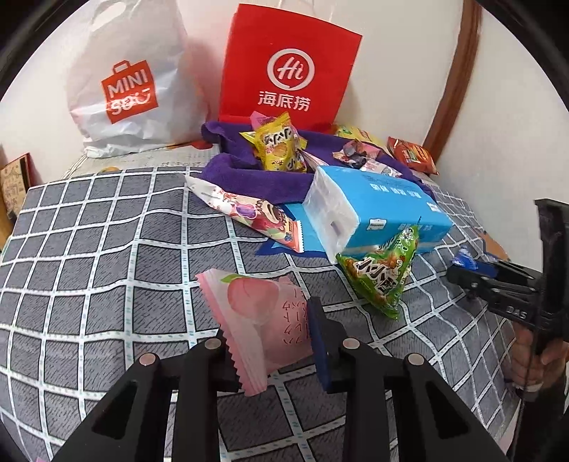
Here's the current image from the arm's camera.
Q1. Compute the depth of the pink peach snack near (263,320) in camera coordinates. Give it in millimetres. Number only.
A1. 88

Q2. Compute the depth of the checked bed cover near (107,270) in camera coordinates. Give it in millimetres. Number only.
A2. 131

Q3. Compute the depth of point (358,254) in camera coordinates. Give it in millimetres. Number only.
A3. 183

